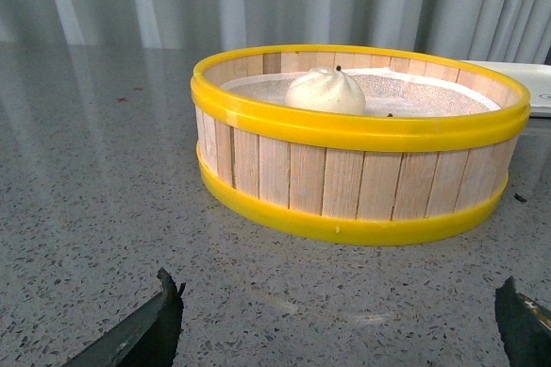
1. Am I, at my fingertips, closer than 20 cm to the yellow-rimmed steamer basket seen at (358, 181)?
yes
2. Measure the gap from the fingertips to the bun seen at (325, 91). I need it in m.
Around 0.183 m to the bun seen at (325, 91).
